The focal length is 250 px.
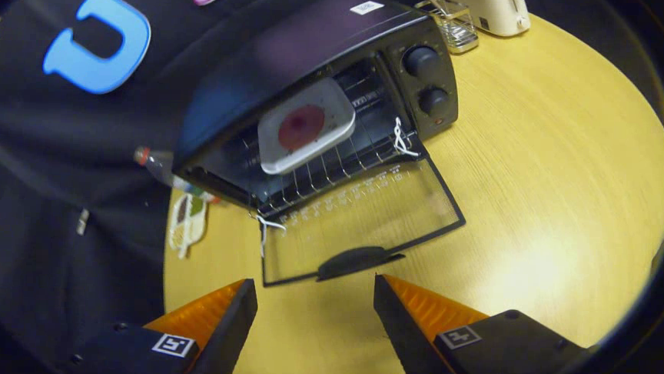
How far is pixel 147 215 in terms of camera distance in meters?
0.680

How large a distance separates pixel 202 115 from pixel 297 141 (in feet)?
0.425

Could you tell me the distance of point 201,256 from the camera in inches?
17.96

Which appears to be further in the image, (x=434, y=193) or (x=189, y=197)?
(x=189, y=197)

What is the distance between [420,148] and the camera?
0.286m

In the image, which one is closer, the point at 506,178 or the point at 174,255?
the point at 506,178

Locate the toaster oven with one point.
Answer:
(321,99)

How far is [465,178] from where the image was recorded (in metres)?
0.287

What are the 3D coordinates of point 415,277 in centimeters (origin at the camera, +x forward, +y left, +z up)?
(27.1, -10.0, -12.3)

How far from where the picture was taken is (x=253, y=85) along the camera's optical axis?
227 millimetres

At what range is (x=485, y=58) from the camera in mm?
326

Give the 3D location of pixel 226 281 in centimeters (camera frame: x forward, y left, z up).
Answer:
(40.3, 19.0, -20.0)

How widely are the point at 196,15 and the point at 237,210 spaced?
0.520 m

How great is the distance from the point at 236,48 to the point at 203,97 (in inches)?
12.46

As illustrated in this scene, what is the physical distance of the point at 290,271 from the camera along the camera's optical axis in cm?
35.3

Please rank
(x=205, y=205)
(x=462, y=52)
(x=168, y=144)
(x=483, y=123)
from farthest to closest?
(x=168, y=144)
(x=205, y=205)
(x=462, y=52)
(x=483, y=123)

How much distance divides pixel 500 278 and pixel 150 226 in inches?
36.11

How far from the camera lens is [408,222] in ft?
0.993
